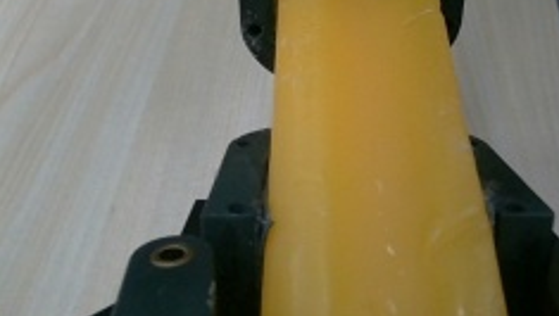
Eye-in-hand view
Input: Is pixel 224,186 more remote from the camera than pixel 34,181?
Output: no
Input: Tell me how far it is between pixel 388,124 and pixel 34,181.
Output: about 181 mm
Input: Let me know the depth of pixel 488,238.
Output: about 73 mm
